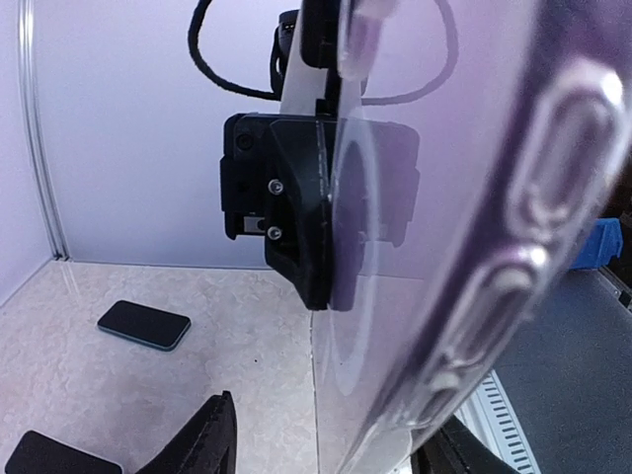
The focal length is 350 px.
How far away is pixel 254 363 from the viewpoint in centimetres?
42.7

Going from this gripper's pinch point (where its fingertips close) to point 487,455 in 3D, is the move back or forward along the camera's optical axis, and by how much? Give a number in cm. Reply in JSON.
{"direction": "back", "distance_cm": 3.7}

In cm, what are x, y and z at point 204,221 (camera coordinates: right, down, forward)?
(-22.6, -3.2, 67.9)

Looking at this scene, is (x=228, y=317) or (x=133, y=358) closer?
(x=133, y=358)

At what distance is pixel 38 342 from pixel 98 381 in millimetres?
161

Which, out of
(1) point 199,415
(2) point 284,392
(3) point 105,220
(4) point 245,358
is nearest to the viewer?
(1) point 199,415

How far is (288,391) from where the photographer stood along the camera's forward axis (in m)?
0.387

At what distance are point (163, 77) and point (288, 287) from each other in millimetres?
447

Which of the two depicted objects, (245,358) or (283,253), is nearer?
(283,253)

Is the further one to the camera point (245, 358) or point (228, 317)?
point (228, 317)

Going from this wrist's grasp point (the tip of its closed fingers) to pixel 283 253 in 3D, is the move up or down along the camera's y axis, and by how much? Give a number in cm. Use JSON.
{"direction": "up", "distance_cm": 4.4}

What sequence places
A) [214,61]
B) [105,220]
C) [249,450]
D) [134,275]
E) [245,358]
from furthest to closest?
[105,220] → [134,275] → [214,61] → [245,358] → [249,450]

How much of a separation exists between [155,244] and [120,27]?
1.503ft

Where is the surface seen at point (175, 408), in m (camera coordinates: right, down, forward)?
(-0.165, 0.199, 0.350)

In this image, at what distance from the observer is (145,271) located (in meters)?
0.617

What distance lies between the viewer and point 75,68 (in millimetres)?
529

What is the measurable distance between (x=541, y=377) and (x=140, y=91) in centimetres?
81.0

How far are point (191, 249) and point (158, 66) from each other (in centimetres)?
37.7

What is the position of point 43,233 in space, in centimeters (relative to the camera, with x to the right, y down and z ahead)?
(-63.8, -0.9, 64.1)

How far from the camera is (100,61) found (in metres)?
0.528

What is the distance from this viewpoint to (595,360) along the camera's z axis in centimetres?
39.0

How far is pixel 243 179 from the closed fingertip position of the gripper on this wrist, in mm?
106

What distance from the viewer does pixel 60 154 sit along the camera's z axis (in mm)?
607

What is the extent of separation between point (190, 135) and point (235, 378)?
1.438 feet

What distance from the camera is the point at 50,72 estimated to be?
526 mm

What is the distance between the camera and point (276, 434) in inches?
13.09

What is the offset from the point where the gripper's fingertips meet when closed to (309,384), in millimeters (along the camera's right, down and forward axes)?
(-10, 128, 304)
